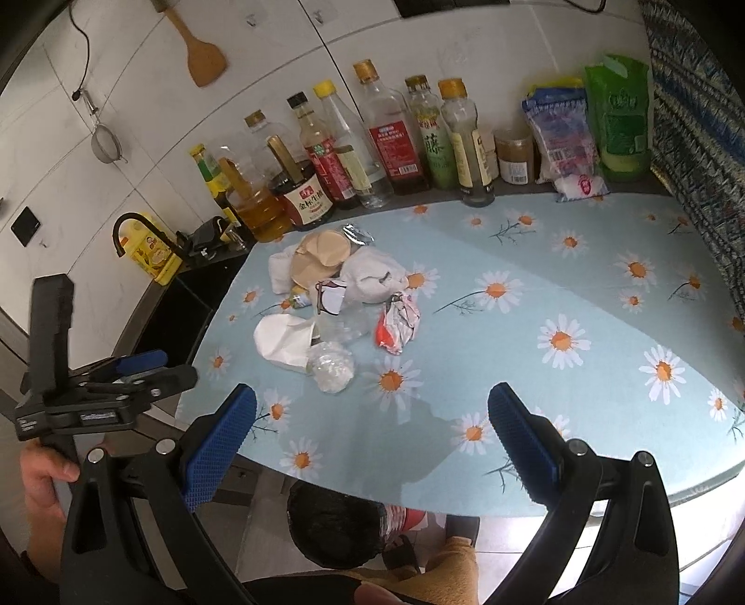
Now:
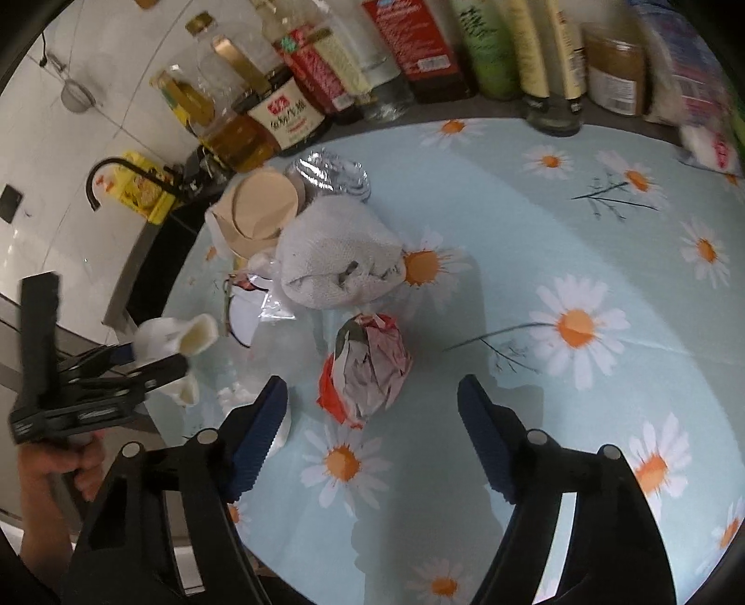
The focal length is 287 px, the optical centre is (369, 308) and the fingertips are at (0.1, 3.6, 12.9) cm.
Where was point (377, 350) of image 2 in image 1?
[407, 306]
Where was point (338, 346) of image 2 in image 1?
[387, 307]
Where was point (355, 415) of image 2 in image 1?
[399, 343]
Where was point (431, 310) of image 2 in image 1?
[424, 298]
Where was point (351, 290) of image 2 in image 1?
[387, 286]
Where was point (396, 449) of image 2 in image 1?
[420, 362]
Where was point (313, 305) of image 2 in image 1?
[370, 292]
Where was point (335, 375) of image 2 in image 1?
[387, 321]
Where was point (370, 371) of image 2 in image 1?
[405, 315]
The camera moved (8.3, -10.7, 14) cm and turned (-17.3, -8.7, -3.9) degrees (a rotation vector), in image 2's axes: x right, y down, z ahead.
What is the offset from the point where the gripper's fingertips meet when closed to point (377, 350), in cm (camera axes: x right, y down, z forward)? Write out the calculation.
In image 1: (407, 306)
Lens distortion: small
With the camera's turn undone = (407, 306) rotated by (17.3, 8.7, 3.9) degrees = (459, 219)
Disparity in y = 219 - 350 = -131 px
Pixels from centre = 219 - 308 = -89 px
Depth = (focal length * move down - pixels from centre * move ahead) / disparity = (287 * (-10.7) - (-89) * 14) / (-131) = (-3070.9 - (-1246)) / (-131) = -1824.9 / (-131) = 13.9 cm
Right of the camera = (x - centre x) * depth / focal length = (377 - 369) * 13.9 / 287 = 0.4 cm
Down from the camera = (y - centre y) * depth / focal length = (350 - 308) * 13.9 / 287 = 2.0 cm
Offset = (right, down, depth) - fingertips = (0.4, 2.0, 13.9) - (0.1, 3.6, 12.9) = (0.3, -1.6, 1.0) cm
Would the fingertips close on that exact spot? maybe
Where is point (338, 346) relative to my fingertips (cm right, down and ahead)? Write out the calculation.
In image 1: (387, 307)
Lens distortion: small
With the camera's turn undone = (387, 307) rotated by (17.3, 8.7, 3.9) degrees = (437, 219)
Disparity in y = 219 - 346 = -127 px
Pixels from centre = 219 - 308 = -89 px
Depth = (focal length * move down - pixels from centre * move ahead) / disparity = (287 * (-10.7) - (-89) * 14) / (-127) = (-3070.9 - (-1246)) / (-127) = -1824.9 / (-127) = 14.4 cm
Right of the camera = (x - centre x) * depth / focal length = (338 - 369) * 14.4 / 287 = -1.6 cm
Down from the camera = (y - centre y) * depth / focal length = (346 - 308) * 14.4 / 287 = 1.9 cm
Offset = (right, down, depth) - fingertips = (-1.6, 1.9, 14.4) - (0.1, 3.6, 12.9) = (-1.7, -1.7, 1.5) cm
Would the fingertips close on that exact spot? no
